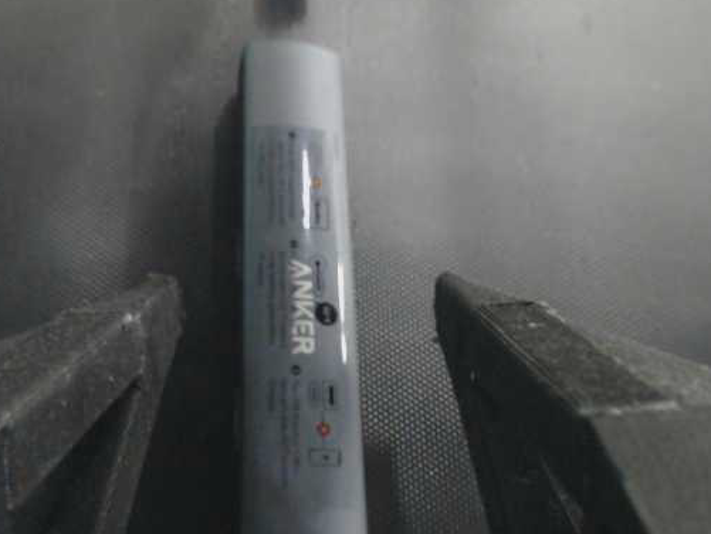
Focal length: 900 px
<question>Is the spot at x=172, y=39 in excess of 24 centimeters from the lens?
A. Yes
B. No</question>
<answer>B</answer>
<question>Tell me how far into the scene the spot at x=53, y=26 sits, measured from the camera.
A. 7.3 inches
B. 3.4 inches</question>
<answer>A</answer>
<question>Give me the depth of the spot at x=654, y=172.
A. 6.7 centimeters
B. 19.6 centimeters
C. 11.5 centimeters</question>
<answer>B</answer>
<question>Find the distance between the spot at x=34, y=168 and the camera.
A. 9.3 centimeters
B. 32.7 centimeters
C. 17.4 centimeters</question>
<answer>C</answer>
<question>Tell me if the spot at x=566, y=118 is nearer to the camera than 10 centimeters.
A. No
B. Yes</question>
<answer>A</answer>
